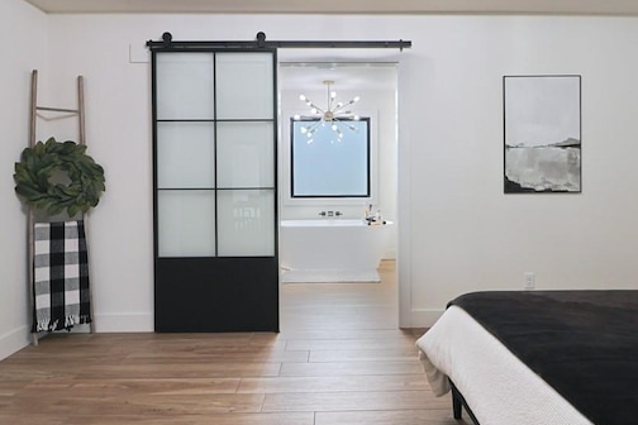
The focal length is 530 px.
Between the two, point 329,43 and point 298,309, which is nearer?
point 329,43

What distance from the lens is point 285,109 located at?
24.4ft

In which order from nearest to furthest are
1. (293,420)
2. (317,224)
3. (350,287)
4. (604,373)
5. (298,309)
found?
(604,373), (293,420), (298,309), (350,287), (317,224)

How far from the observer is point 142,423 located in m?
2.50

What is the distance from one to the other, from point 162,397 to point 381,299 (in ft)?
8.62

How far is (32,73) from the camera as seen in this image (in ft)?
12.2

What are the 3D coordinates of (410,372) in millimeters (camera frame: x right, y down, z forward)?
(537, 935, 3105)

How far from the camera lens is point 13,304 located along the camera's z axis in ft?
11.8

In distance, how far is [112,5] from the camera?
3829 millimetres

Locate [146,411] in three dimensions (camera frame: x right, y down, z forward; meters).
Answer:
(-0.85, 0.98, 2.63)

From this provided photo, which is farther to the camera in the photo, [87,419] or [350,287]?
[350,287]

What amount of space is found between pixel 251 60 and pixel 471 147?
5.97 ft

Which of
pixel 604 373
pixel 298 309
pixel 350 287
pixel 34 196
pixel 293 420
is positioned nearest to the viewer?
pixel 604 373

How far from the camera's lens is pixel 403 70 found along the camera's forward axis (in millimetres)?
4041

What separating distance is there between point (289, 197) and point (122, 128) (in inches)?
149

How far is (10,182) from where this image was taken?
11.6ft

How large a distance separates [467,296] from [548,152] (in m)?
2.06

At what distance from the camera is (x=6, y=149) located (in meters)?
3.50

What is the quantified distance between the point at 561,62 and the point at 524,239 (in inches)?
54.8

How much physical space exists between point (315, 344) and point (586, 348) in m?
2.24

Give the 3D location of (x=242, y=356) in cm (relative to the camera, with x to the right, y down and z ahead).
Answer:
(-50, 93, 347)

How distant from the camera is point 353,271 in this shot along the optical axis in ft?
20.7

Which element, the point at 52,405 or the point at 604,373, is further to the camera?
the point at 52,405
